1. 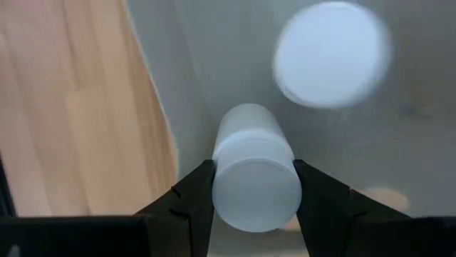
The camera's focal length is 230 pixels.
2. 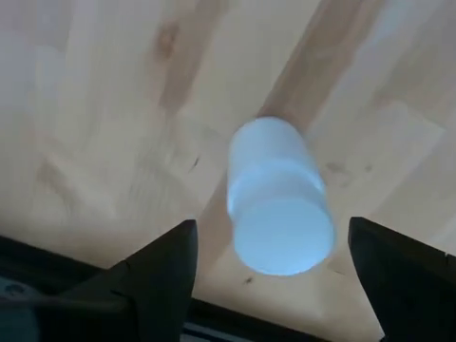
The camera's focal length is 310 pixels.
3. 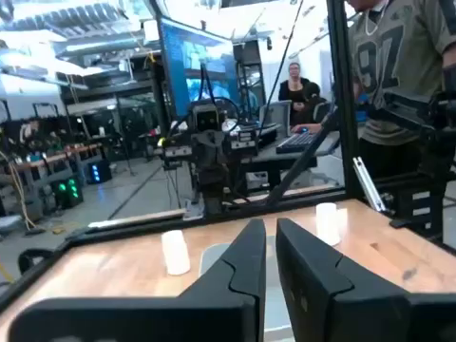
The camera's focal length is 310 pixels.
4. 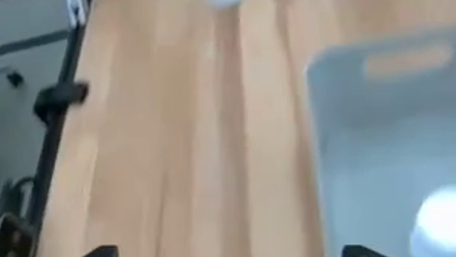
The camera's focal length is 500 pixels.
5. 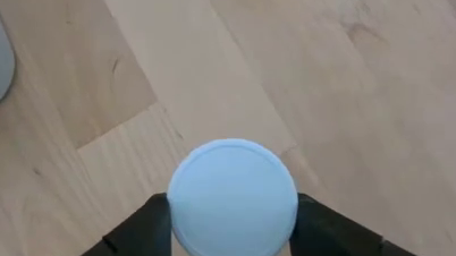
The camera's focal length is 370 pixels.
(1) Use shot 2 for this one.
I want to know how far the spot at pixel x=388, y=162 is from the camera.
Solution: roughly 0.167 metres
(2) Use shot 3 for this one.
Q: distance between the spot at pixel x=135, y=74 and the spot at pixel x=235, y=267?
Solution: roughly 5.555 metres
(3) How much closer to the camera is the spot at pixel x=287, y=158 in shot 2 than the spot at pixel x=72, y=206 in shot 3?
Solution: 4.134 metres
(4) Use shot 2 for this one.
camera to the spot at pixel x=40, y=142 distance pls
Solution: roughly 0.168 metres
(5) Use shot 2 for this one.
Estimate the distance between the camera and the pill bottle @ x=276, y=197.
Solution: roughly 0.102 metres
